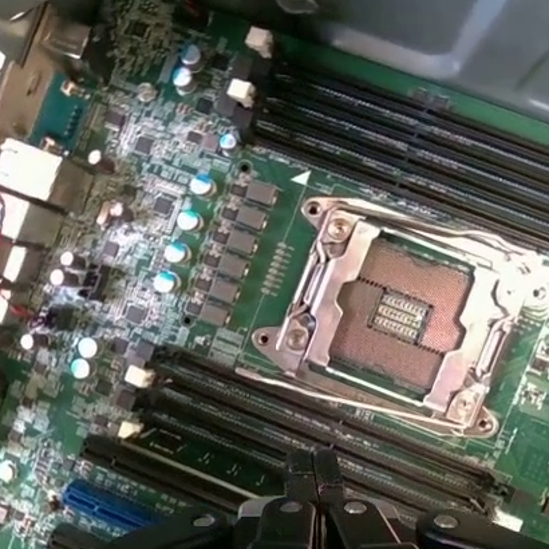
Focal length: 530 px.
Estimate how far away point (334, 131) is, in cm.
20.7
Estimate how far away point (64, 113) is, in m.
0.214
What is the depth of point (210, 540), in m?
0.097
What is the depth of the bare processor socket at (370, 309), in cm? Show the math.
True size: about 8.2 cm
Edges: (296, 290), (504, 343)
Size in pixels = sqrt((504 - 296)^2 + (343 - 290)^2) = 215 px
Distance from the camera = focal length * true size / size in pixels = 530 * 8.2 / 215 = 20.2 cm
